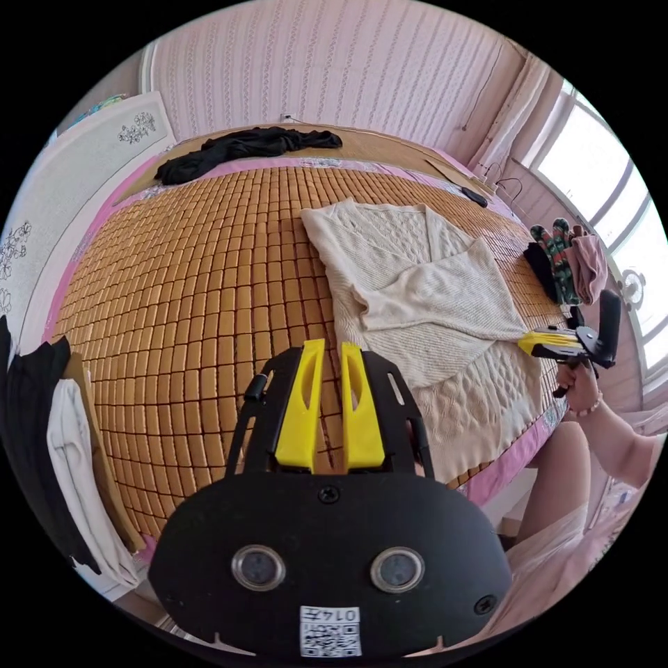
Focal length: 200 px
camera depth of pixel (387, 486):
5 centimetres.
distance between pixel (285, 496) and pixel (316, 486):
1 centimetre.
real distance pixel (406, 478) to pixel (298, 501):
3 centimetres.
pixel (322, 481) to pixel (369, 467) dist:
2 centimetres.
